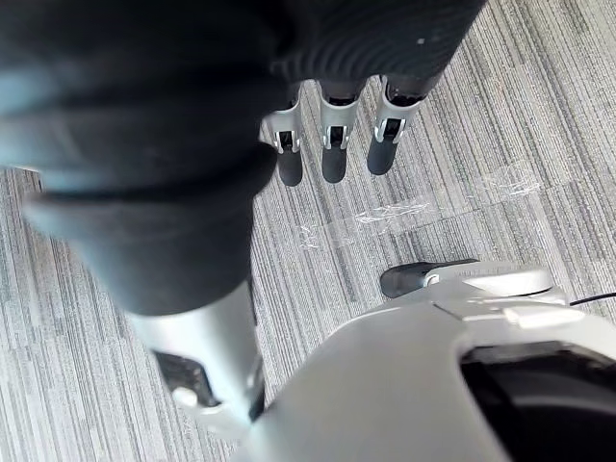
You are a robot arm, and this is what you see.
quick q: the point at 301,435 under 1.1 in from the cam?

Nope.

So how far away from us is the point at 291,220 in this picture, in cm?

Roughly 65 cm.

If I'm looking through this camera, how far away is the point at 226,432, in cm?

Roughly 9 cm.

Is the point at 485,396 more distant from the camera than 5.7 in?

Nope.

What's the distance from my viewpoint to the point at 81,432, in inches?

Roughly 33 in.

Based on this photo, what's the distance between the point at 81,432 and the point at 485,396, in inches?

Roughly 45 in.

